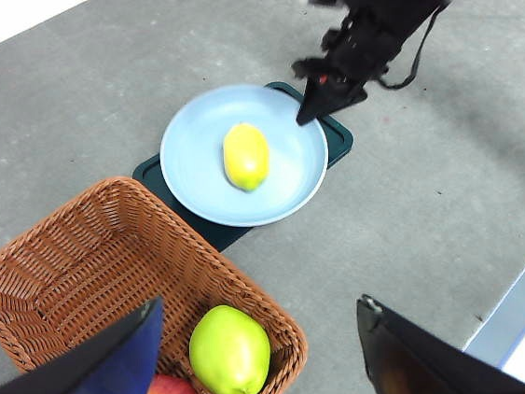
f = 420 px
- sideways alignment to the green apple at (230, 347) (cm): left: 2.6
- left or right from the jaws to the lemon at (245, 142): left
- axial distance tip to the black tray at (220, 235) (cm): 35.2
- vertical error from the gripper axis to the green apple at (230, 347), wrist view (cm): down: 15.2
- gripper advance to level with the lemon at (245, 142) (cm): 39.4
- the black tray at (220, 235) left-right relation to gripper: left
